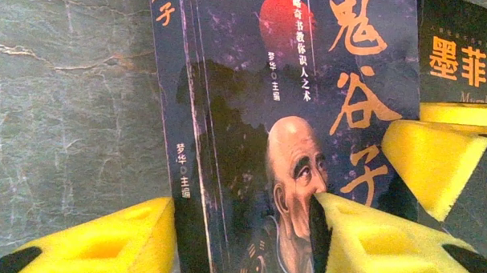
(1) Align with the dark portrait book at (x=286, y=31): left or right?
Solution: right
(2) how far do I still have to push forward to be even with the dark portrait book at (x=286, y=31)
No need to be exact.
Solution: 7 centimeters
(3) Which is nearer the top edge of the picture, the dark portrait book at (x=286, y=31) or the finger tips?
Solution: the dark portrait book at (x=286, y=31)
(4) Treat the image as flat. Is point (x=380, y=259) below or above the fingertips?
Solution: below
